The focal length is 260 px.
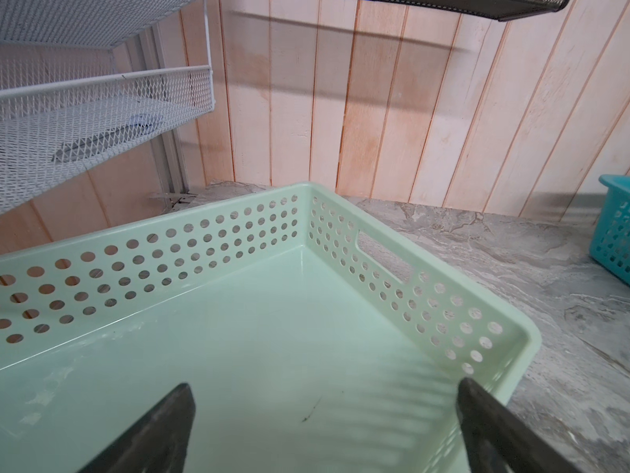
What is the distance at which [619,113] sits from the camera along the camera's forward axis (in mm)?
394

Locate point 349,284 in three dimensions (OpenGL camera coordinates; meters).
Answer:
(0.040, -0.052, -0.299)

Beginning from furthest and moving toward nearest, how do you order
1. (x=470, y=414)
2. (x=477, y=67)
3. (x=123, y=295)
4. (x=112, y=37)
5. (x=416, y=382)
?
1. (x=477, y=67)
2. (x=112, y=37)
3. (x=123, y=295)
4. (x=416, y=382)
5. (x=470, y=414)

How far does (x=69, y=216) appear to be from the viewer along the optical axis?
1.049 feet

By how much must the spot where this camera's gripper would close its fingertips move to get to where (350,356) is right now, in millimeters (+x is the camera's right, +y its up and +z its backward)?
(29, -47, -139)

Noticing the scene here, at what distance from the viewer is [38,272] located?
0.656 feet

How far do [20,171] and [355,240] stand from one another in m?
0.241

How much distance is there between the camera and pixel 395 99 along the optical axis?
1.354ft

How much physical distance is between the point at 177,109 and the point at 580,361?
472 mm

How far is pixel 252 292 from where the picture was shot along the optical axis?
282 mm

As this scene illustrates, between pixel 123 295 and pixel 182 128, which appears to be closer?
pixel 123 295

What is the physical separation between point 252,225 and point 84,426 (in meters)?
0.192

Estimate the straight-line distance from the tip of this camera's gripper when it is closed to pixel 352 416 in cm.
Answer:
12.5

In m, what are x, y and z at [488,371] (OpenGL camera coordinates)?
(0.128, -0.093, -0.187)

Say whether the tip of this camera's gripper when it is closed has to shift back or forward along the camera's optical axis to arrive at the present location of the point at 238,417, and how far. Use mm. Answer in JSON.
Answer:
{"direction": "forward", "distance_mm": 96}

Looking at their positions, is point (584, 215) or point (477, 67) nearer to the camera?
point (477, 67)

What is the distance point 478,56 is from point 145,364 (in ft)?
1.733

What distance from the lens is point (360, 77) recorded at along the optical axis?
1.322 feet

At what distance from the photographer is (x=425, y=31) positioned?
369 mm

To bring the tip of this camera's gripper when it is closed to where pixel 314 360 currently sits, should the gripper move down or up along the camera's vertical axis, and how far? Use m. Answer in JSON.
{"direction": "down", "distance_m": 0.047}

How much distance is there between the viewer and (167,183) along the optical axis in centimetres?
46.6

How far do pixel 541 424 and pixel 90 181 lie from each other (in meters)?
0.517

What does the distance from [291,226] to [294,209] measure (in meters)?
0.020

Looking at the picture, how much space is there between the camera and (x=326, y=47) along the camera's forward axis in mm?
389

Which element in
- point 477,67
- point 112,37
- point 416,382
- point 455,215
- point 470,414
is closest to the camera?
point 470,414

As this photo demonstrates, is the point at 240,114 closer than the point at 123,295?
No

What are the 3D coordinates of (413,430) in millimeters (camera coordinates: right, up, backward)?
(72, -132, -187)
